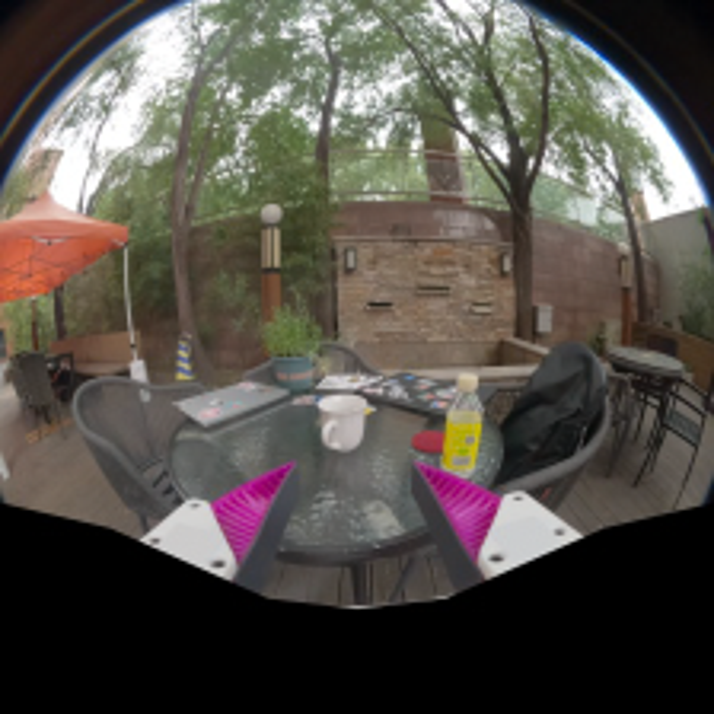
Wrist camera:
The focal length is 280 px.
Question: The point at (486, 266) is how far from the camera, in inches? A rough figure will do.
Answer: 137 inches

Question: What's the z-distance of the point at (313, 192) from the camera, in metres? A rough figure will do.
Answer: 2.90 metres

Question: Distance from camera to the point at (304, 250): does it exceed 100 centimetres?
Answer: Yes

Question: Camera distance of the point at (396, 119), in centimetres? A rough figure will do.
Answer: 299 centimetres

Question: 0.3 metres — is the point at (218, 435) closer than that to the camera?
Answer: No

